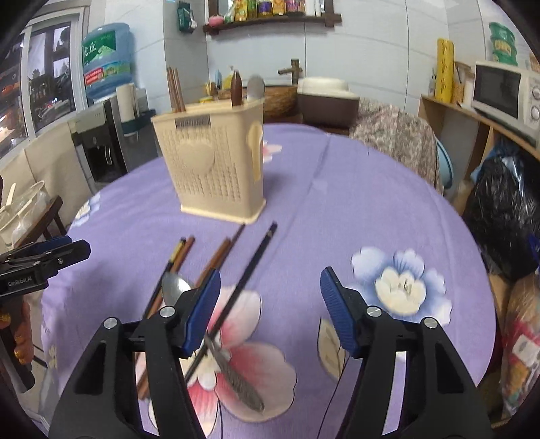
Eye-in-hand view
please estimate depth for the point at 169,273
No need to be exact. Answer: about 0.20 m
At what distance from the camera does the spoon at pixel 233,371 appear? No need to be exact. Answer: about 0.14 m
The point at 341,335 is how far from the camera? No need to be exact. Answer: about 0.08 m
